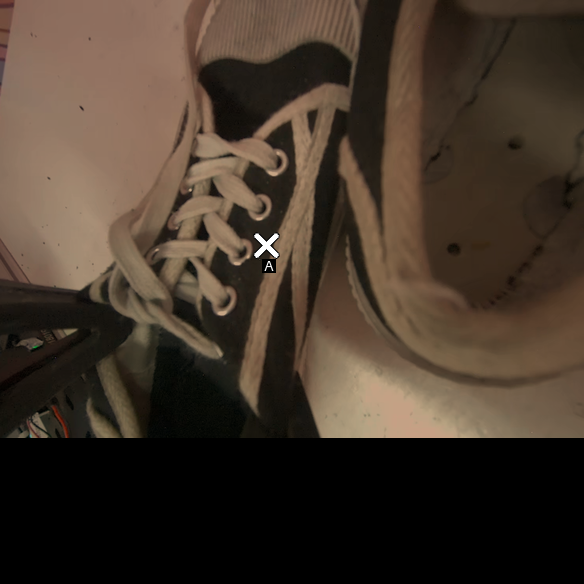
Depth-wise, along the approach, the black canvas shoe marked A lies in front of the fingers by 1.2 cm.
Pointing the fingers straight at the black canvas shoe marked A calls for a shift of 0.6 cm left and 4.7 cm up.
